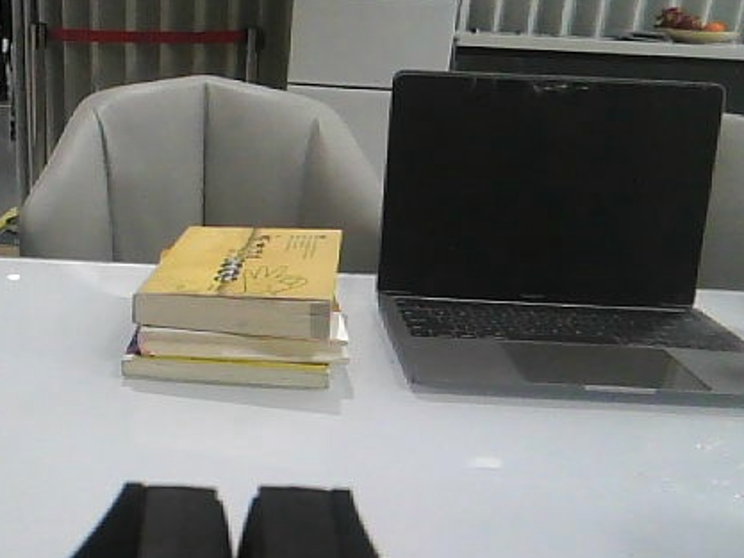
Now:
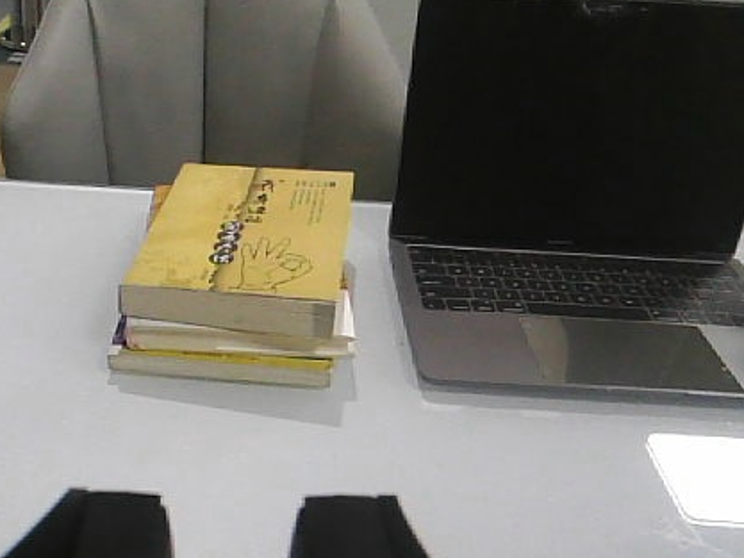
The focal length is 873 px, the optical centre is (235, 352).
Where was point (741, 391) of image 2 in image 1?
[709, 389]
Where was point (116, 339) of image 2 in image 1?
[130, 349]
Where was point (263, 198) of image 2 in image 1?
[261, 245]
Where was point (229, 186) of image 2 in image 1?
[230, 238]
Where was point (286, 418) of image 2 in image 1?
[288, 409]
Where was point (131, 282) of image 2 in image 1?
[144, 292]
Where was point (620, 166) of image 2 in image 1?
[579, 225]
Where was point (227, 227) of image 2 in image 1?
[229, 261]
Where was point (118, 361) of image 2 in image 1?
[132, 367]
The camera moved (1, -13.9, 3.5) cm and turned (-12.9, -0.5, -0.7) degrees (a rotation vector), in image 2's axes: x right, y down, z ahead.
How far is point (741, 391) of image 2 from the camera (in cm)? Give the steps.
Match in image 1: (709, 389)
Lens distortion: small
Corrected for the turn = (709, 389) rotated by (12.9, 0.5, 0.7) degrees = (727, 196)
Parallax in y = 196 − 391 = -195 px
Pixels from centre = 196 − 352 = -156 px
Depth = (focal length × move down − pixels from centre × move ahead) ÷ parallax = (873 × (-13.9) − (-156) × 3.5) ÷ (-195) = (-12134.7 − (-546)) ÷ (-195) = -11588.7 ÷ (-195) = 59.4 cm
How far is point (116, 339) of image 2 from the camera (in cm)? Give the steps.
Match in image 1: (130, 349)
Lens distortion: small
Corrected for the turn = (130, 349) rotated by (12.9, 0.5, 0.7) degrees = (136, 148)
Parallax in y = 148 − 339 = -191 px
Pixels from centre = 148 − 352 = -204 px
Depth = (focal length × move down − pixels from centre × move ahead) ÷ parallax = (873 × (-13.9) − (-204) × 3.5) ÷ (-191) = (-12134.7 − (-714)) ÷ (-191) = -11420.7 ÷ (-191) = 59.8 cm
